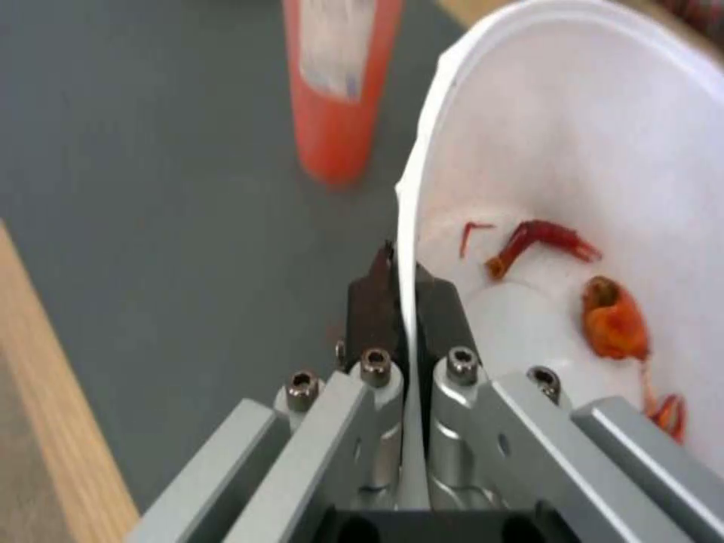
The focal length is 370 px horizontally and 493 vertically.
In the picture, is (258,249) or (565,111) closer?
(565,111)

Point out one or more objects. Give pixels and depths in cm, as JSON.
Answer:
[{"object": "white round bowl", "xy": [603, 173], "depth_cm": 21.3}, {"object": "red drink cup", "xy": [336, 82], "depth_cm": 21.3}]

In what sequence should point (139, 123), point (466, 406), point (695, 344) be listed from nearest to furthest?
point (466, 406) → point (695, 344) → point (139, 123)

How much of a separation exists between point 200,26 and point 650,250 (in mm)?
366

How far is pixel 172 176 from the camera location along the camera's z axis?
0.263 m

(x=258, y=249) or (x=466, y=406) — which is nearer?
(x=466, y=406)

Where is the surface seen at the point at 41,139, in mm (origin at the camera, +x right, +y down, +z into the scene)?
(-230, -71, 259)

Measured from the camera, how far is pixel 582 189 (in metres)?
0.219

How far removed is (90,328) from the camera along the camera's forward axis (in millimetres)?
217

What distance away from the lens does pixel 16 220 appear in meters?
0.234

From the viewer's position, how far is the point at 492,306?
215 millimetres

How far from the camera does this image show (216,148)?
0.912ft

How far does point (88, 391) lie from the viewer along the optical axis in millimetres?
204

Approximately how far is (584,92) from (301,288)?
187 millimetres

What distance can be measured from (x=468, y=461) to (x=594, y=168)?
18.2 centimetres

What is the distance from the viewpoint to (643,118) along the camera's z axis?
0.643 ft

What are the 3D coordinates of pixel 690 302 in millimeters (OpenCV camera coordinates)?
(181, 13, 201)

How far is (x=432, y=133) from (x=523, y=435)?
8.0 centimetres
